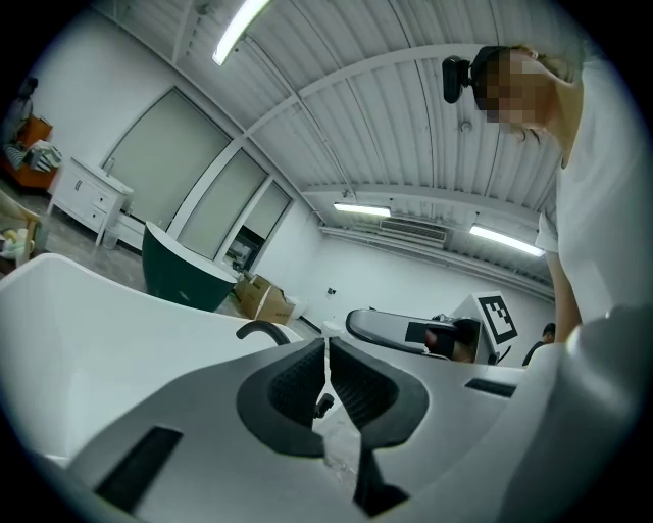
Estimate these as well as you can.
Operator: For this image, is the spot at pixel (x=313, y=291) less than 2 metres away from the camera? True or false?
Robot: False
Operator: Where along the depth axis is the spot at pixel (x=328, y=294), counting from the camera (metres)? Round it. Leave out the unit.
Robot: 3.9
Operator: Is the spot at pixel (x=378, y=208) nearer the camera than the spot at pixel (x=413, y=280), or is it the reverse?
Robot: spot at pixel (x=378, y=208)
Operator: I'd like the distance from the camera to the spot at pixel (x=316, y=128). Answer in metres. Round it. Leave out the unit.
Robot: 1.6
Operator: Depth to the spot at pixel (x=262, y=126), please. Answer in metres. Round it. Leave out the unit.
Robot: 2.1
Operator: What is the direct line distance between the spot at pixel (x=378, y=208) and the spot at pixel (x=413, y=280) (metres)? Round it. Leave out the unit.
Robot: 1.7
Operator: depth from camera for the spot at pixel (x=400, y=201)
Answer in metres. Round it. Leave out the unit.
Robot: 2.5
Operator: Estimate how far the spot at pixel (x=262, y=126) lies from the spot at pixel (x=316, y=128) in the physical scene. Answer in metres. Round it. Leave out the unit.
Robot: 1.3
